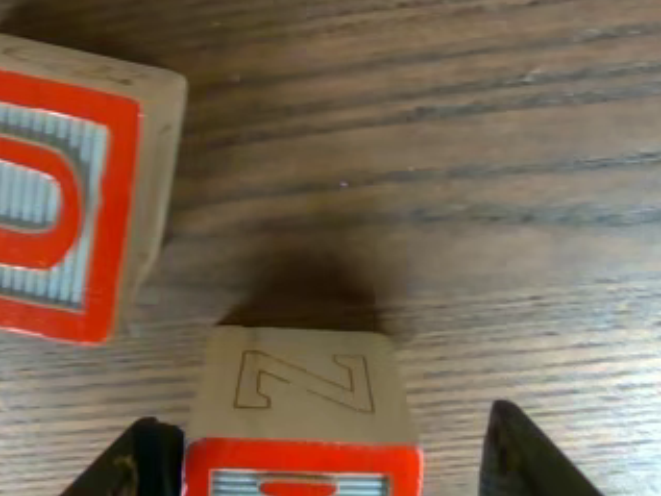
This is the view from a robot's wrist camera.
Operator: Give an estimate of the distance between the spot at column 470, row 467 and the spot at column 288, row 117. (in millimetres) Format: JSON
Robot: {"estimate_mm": 54}
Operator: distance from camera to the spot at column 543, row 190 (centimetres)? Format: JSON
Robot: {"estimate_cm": 10.6}
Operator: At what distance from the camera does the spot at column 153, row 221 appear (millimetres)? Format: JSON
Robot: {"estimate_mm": 93}
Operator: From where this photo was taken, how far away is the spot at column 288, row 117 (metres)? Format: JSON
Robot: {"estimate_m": 0.101}
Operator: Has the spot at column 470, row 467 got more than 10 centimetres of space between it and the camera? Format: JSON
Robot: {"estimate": false}
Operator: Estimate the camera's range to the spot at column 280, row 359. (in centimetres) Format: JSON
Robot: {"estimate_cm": 10.1}
